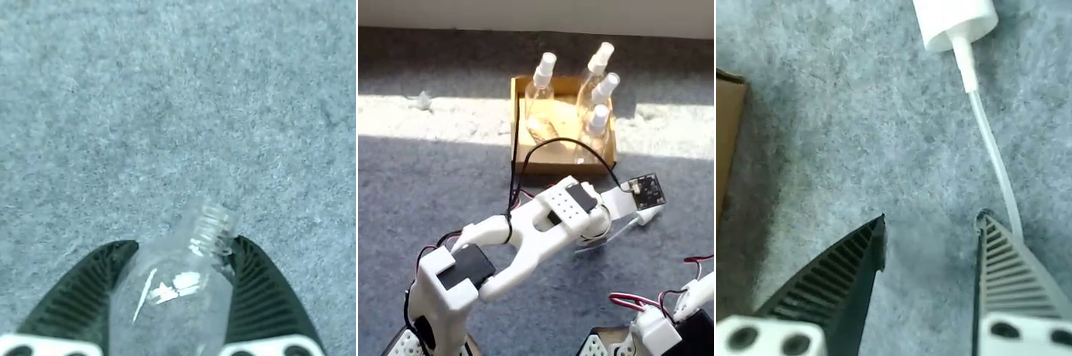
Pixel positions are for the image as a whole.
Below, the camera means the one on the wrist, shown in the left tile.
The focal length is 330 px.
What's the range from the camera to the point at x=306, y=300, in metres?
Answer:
roughly 0.19 m
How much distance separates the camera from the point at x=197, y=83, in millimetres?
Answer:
roughly 176 mm
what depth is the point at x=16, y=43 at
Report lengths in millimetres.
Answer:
roughly 154 mm
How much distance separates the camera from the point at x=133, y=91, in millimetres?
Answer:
roughly 167 mm
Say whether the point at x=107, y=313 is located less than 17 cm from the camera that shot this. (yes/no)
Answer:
yes
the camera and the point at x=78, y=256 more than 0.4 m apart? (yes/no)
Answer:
no
